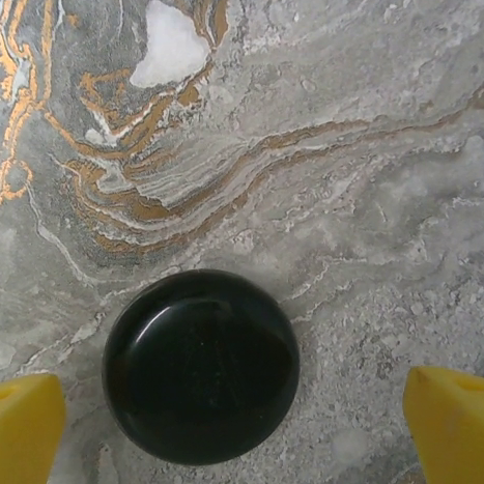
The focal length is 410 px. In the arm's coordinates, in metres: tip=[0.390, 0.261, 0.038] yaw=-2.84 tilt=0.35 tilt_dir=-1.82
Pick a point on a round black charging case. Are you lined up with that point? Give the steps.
Round black charging case: pixel (199, 365)
Spot straight below the gripper: (230, 380)
Error right in the picture ≈ -0.007 m
Error up in the picture ≈ 0.004 m
Picture right, in the arm's axes = (cos(yaw), sin(yaw)) = (cos(-2.84), sin(-2.84)) = (-0.955, -0.297)
Picture up, in the arm's axes = (-sin(yaw), cos(yaw)) = (0.297, -0.955)
Move = error right * picture right + error up * picture up = -0.007 * (-0.955, -0.297) + 0.004 * (0.297, -0.955) = (0.008, -0.002) m
Target = tip + move = (0.390, 0.261) + (0.008, -0.002) = (0.398, 0.259) m
Length of the move = sqrt(0.008^2 + (-0.002)^2) = 0.008 m
Lined up (within 0.02 m)? 0.008 < 0.02, so yes
